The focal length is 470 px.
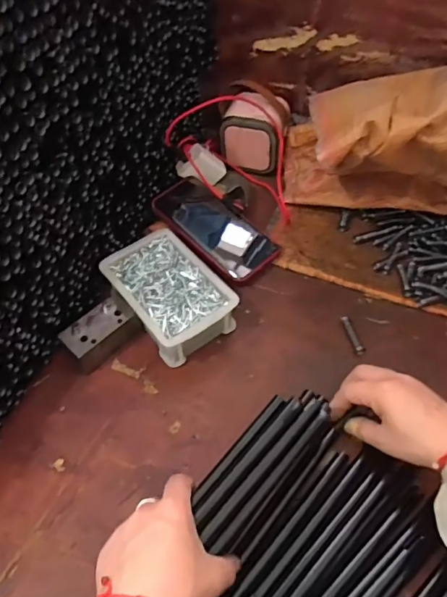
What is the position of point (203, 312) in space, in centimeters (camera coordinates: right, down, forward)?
(-2.1, 1.5, 49.2)

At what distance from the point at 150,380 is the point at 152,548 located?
205 millimetres

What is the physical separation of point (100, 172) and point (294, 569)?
432 mm

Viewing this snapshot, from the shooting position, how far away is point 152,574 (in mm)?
296

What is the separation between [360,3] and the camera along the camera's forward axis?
0.539 metres

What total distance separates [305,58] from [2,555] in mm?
649

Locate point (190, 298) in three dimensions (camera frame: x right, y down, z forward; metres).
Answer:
(-0.035, 0.000, 0.502)

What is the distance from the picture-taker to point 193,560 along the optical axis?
0.312 metres

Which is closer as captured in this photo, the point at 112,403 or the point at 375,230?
the point at 112,403

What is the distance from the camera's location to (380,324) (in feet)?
1.726

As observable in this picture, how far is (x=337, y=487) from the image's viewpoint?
42.0 centimetres

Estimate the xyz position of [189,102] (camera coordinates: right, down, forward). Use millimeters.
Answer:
(-47, -269, 643)

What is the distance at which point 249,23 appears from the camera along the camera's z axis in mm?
617

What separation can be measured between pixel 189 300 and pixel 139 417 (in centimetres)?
13.1

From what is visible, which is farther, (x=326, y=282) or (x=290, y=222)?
(x=290, y=222)

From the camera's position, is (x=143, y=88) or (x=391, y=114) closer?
(x=391, y=114)

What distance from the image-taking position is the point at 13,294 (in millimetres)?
439

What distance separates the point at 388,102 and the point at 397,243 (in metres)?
0.199

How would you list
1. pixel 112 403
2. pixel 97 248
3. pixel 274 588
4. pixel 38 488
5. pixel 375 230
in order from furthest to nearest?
pixel 375 230
pixel 97 248
pixel 112 403
pixel 38 488
pixel 274 588

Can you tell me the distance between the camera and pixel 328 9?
0.559m

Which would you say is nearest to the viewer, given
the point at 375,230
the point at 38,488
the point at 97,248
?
the point at 38,488

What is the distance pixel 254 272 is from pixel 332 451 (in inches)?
9.00

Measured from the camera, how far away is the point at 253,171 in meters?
0.686
